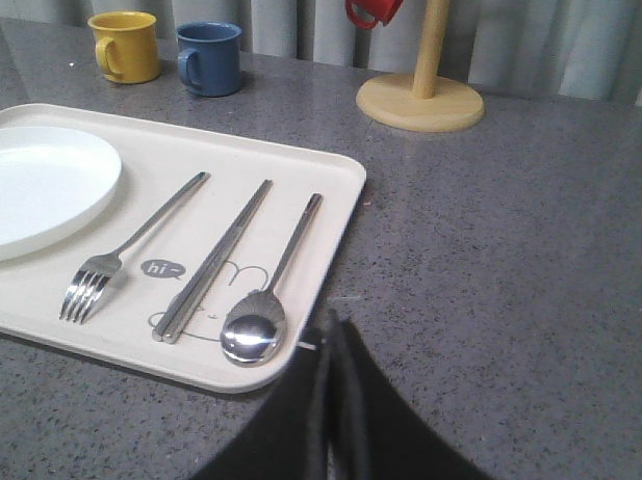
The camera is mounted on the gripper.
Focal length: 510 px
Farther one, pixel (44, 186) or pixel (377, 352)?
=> pixel (44, 186)
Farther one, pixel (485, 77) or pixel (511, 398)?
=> pixel (485, 77)
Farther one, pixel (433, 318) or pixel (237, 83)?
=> pixel (237, 83)
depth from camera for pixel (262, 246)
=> 38.2 centimeters
